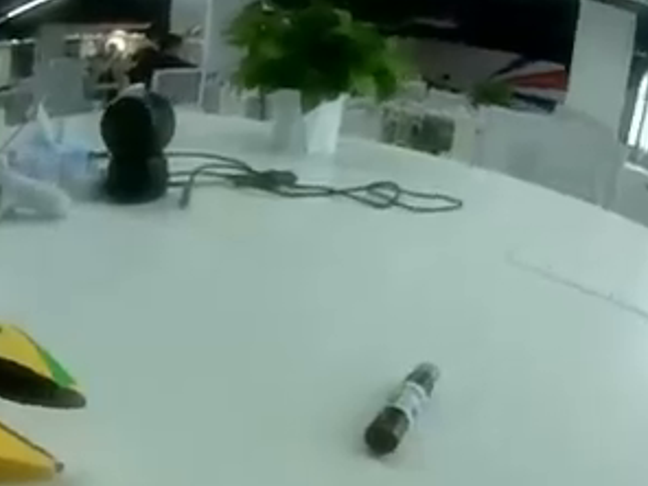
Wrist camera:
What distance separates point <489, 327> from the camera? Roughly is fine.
Close to 34 cm.

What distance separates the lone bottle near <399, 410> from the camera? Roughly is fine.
Close to 22 cm.

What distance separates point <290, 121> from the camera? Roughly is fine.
Close to 89 cm.

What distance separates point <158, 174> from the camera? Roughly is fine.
Close to 55 cm.

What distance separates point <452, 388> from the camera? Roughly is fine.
Close to 27 cm.

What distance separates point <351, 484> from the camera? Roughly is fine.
Close to 19 cm.

